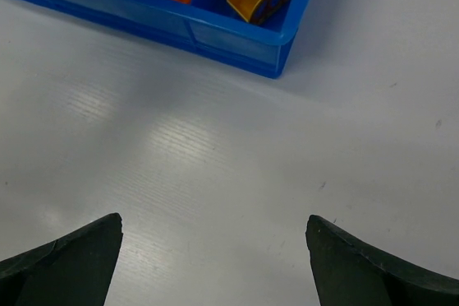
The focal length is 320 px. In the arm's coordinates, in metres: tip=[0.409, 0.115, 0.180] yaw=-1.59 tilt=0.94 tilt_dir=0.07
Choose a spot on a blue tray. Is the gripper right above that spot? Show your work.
Blue tray: pixel (205, 27)
Spot straight below the gripper: (242, 211)
Offset right in the picture ~ -0.025 m
Offset up in the picture ~ 0.151 m
Picture right, in the arm's axes = (cos(yaw), sin(yaw)) = (cos(-1.59), sin(-1.59)) = (-0.019, -1.000)
Picture up, in the arm's axes = (-sin(yaw), cos(yaw)) = (1.000, -0.019)
Move = offset right * picture right + offset up * picture up = -0.025 * (-0.019, -1.000) + 0.151 * (1.000, -0.019) = (0.151, 0.022) m
Goal = tip + move = (0.409, 0.115) + (0.151, 0.022) = (0.560, 0.137) m
Distance to move = sqrt(0.151**2 + 0.022**2) = 0.153 m
Lined up (within 0.02 m)? 0.153 >= 0.02, so no
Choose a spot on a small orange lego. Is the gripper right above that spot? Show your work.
Small orange lego: pixel (254, 2)
Spot straight below the gripper: (242, 211)
Offset right in the picture ~ 0.015 m
Offset up in the picture ~ 0.182 m
Picture right, in the arm's axes = (cos(yaw), sin(yaw)) = (cos(-1.59), sin(-1.59)) = (-0.019, -1.000)
Picture up, in the arm's axes = (-sin(yaw), cos(yaw)) = (1.000, -0.019)
Move = offset right * picture right + offset up * picture up = 0.015 * (-0.019, -1.000) + 0.182 * (1.000, -0.019) = (0.182, -0.018) m
Goal = tip + move = (0.409, 0.115) + (0.182, -0.018) = (0.591, 0.097) m
Distance to move = sqrt(0.182**2 + (-0.018)**2) = 0.183 m
Lined up (within 0.02 m)? 0.183 >= 0.02, so no
